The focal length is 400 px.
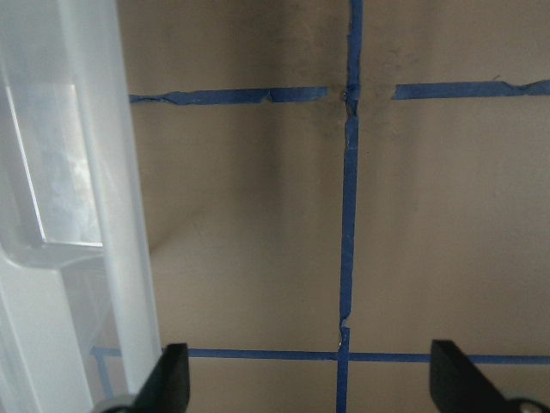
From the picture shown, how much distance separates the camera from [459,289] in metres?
0.333

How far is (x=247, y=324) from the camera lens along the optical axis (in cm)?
36.4

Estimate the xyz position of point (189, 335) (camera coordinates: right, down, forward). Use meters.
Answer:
(-0.085, 0.124, 0.374)

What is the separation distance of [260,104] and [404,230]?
0.148 metres

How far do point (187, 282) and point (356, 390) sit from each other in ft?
0.639

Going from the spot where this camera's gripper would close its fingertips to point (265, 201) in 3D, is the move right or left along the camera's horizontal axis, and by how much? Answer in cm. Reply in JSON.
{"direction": "left", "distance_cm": 2.2}

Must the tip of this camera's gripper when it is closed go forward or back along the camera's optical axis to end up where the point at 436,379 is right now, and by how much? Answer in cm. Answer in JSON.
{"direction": "back", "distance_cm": 2.1}

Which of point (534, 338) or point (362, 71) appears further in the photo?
point (534, 338)

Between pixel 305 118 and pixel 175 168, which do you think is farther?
pixel 175 168

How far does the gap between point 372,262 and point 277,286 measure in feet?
0.275

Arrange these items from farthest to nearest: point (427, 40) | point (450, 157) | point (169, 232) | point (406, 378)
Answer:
1. point (406, 378)
2. point (169, 232)
3. point (450, 157)
4. point (427, 40)

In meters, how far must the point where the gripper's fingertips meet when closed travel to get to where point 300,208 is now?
0.165

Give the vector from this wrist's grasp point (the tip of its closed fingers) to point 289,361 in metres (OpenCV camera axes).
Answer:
(-0.002, 0.090, 0.218)

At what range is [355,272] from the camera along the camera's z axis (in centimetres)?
33.4

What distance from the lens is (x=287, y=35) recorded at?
0.265m

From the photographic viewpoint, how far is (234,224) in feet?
1.065

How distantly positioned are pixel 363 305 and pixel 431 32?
22.1cm

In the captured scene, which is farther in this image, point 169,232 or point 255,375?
point 255,375

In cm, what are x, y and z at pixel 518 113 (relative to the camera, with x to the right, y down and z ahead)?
(16.5, -6.3, 27.3)

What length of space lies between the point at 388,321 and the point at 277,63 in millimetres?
236

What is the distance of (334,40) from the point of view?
0.264 meters

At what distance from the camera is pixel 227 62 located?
10.83 inches

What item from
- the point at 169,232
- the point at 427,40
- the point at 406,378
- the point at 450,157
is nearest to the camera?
the point at 427,40

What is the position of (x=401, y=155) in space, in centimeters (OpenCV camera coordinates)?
(8.9, -3.6, 29.1)

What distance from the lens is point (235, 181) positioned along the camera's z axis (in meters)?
0.310

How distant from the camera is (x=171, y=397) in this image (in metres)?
0.122

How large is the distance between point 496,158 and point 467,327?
153mm
